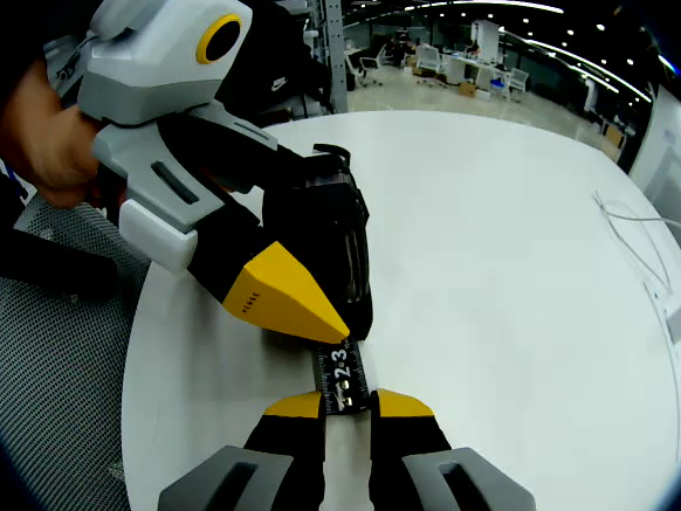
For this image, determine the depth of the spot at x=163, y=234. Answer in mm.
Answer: 66 mm.
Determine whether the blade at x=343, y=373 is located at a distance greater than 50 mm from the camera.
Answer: yes
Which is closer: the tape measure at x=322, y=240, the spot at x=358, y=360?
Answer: It's the tape measure at x=322, y=240.
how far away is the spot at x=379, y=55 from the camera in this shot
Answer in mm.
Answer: 3554 mm from the camera.
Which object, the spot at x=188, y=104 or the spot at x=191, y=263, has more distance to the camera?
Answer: The spot at x=188, y=104 is further away.
